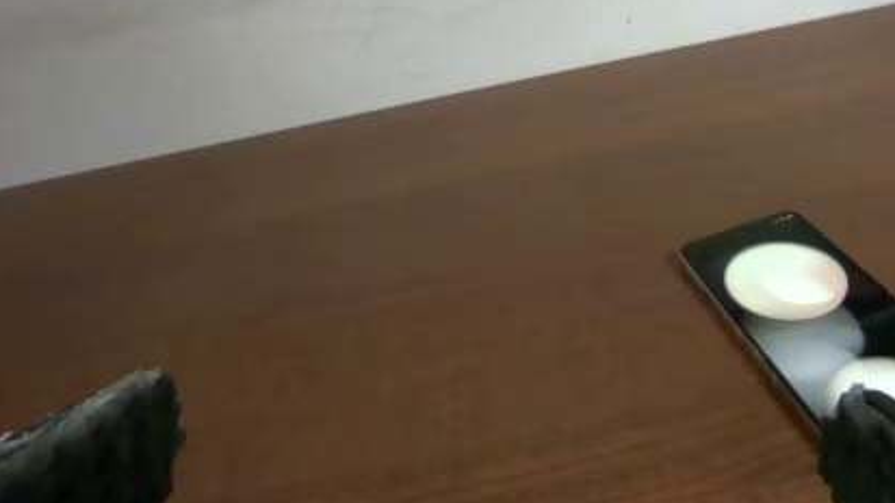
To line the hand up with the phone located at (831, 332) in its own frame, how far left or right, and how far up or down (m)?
The in-plane displacement from the gripper axis to the phone located at (831, 332) amounts to 0.138 m right and 0.127 m down.

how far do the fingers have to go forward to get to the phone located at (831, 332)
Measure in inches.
Around 6.9 in to go.

